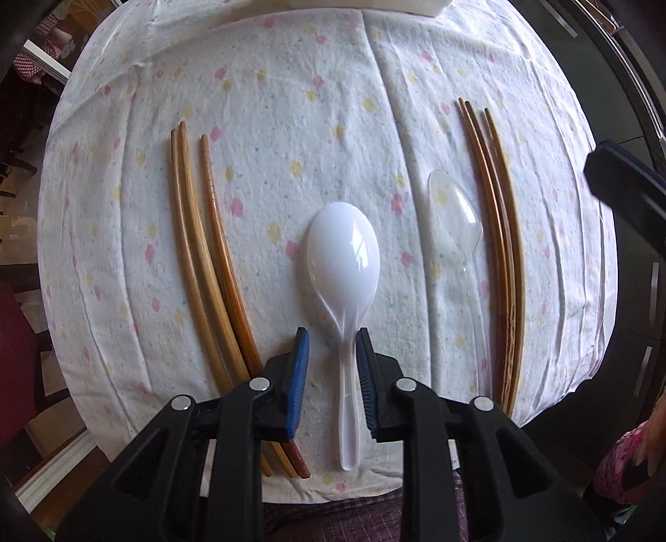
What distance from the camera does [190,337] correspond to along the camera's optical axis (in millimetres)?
127

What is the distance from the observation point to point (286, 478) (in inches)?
5.34

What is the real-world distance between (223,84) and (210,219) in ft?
0.304

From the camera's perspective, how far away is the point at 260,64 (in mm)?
120

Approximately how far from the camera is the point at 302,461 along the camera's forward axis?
135 millimetres

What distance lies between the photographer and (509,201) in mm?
135

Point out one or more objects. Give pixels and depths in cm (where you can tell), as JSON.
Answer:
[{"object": "white spoon", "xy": [344, 259], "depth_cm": 12.5}, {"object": "clear spoon", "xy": [458, 221]}, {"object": "tablecloth", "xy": [333, 125], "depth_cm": 12.7}]

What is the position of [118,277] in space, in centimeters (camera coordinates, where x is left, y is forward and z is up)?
(13.6, 12.2, -0.2)

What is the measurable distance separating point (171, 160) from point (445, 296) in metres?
0.181

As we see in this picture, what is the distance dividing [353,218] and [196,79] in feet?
0.477

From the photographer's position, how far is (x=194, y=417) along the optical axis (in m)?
0.061

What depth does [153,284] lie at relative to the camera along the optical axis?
12.5 cm

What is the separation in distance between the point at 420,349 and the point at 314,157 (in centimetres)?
12.2

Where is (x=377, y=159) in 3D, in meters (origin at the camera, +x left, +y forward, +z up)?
(-0.026, 0.130, 0.063)

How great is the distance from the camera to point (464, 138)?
0.132 metres
